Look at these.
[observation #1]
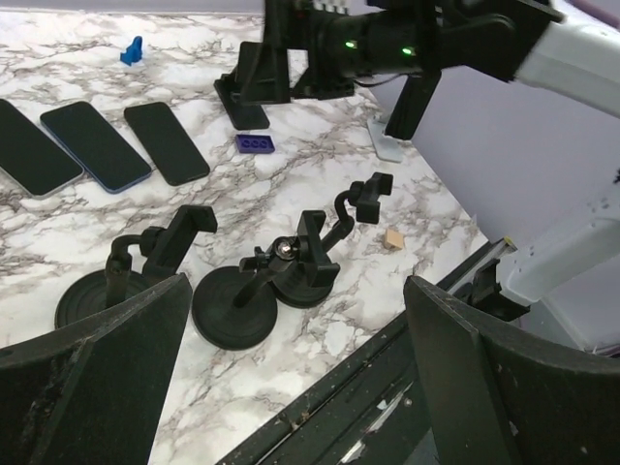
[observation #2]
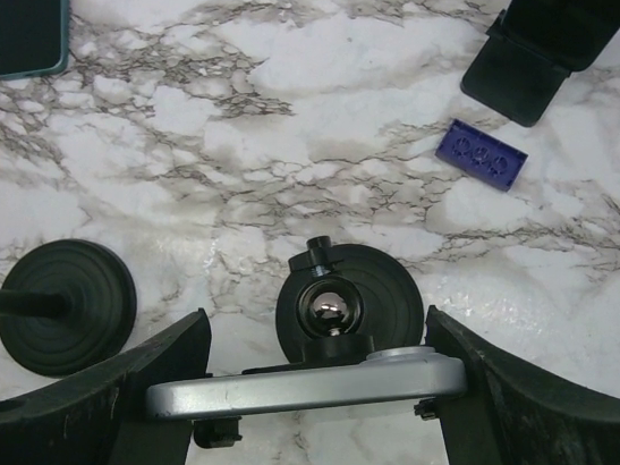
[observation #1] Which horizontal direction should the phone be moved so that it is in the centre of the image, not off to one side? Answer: right
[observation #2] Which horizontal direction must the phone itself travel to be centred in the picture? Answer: right
